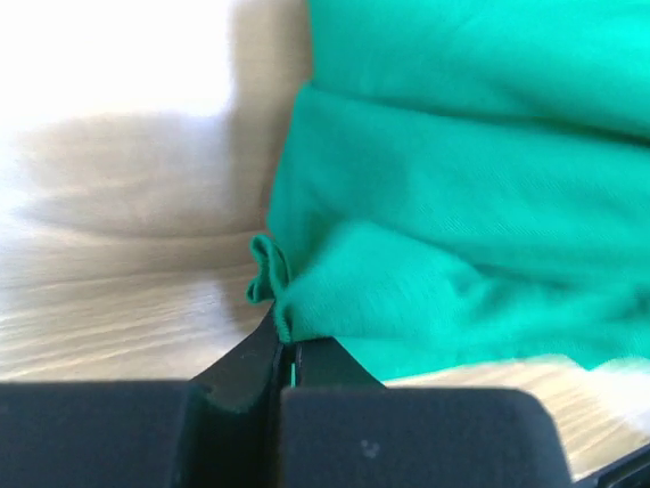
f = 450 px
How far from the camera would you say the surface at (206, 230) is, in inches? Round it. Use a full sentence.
The distance from the camera to the surface at (206, 230) is 7 in.
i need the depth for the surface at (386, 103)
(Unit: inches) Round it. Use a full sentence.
The surface at (386, 103) has a depth from the camera of 6 in.
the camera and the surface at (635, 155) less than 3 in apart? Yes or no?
no
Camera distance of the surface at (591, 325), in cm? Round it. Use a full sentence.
The depth of the surface at (591, 325) is 16 cm.
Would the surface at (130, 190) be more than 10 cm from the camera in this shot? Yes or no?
yes
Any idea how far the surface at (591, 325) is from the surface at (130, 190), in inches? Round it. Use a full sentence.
As the crow flies, the surface at (591, 325) to the surface at (130, 190) is 7 in.
